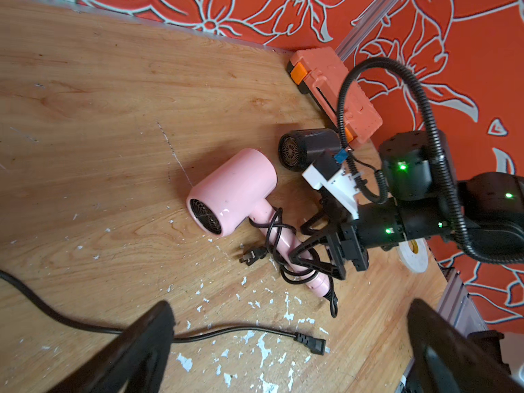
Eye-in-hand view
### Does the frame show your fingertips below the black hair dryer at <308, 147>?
Yes.

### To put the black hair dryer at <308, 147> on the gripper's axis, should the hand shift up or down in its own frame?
down

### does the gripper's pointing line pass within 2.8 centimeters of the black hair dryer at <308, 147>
No.

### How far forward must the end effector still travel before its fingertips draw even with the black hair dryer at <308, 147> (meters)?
0.336

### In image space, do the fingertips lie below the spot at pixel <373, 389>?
No.

